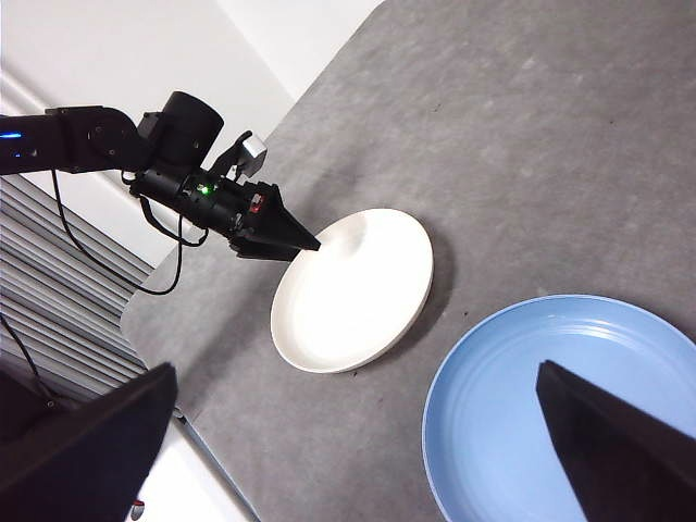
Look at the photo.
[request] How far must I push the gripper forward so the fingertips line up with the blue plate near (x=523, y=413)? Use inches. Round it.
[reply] about 8 in
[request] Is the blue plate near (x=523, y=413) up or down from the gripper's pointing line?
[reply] down
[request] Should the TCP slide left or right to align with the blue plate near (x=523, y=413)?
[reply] right
